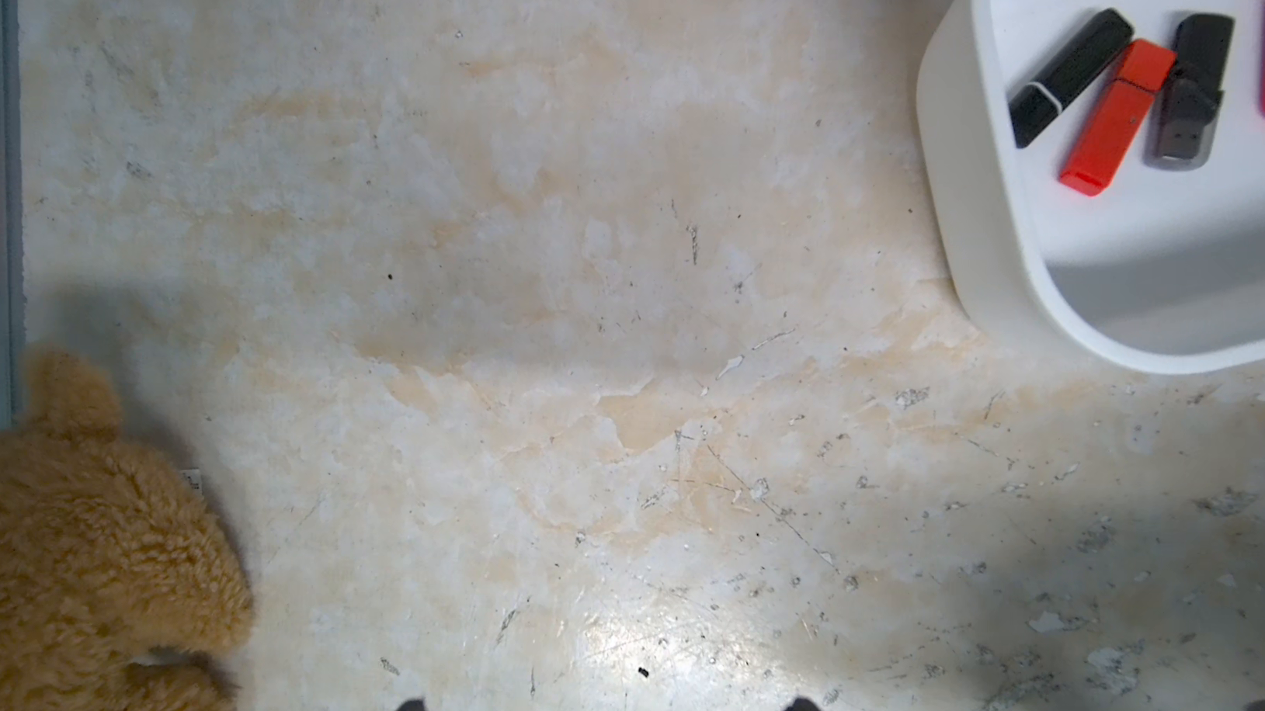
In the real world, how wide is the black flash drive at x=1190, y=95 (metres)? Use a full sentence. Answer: The estimated width of the black flash drive at x=1190, y=95 is 0.021 m.
